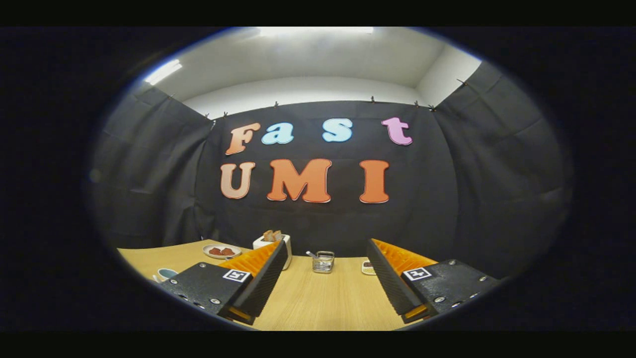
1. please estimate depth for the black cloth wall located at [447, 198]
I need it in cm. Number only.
78
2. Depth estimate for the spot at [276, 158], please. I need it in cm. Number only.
97
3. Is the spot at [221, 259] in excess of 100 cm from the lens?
no
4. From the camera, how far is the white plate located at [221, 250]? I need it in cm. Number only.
75
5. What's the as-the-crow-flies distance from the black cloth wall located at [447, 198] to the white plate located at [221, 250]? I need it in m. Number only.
1.40
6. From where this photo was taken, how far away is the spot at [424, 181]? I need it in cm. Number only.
83
